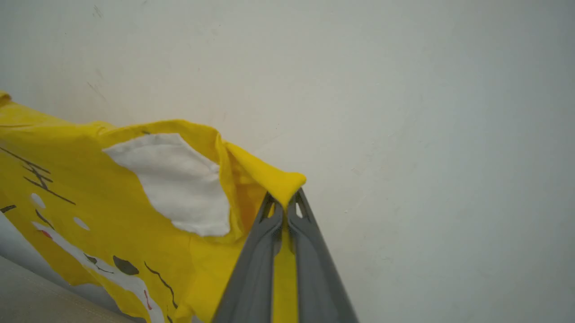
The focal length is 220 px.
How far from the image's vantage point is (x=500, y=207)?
0.256 m

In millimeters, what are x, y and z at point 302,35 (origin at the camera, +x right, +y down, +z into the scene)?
(16, -157, 243)

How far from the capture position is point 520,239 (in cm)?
25.9

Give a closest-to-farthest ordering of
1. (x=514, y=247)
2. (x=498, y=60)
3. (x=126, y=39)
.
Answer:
1. (x=498, y=60)
2. (x=514, y=247)
3. (x=126, y=39)

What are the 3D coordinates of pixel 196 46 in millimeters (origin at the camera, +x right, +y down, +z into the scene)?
(-119, -169, 282)

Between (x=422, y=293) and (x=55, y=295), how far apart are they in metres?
0.627

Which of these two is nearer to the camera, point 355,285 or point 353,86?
point 353,86

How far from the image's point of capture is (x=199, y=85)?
293 millimetres

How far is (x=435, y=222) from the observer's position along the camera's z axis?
0.275 meters

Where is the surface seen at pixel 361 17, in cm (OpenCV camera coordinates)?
(7.5, -16.7, 22.7)

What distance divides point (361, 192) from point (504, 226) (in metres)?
0.173

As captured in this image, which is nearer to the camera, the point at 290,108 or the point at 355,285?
the point at 290,108

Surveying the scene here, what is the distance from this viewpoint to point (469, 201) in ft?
0.857

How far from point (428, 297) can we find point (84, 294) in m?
0.601

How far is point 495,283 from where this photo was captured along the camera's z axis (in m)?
0.277

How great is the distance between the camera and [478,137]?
0.244 metres

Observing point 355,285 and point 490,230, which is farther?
point 355,285

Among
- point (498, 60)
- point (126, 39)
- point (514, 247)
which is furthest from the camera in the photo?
point (126, 39)

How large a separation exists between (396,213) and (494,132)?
0.138 m

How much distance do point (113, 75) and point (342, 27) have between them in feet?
1.062

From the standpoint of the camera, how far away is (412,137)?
0.257 m

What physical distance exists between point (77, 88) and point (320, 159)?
15.44 inches

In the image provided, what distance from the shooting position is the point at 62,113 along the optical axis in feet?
1.157
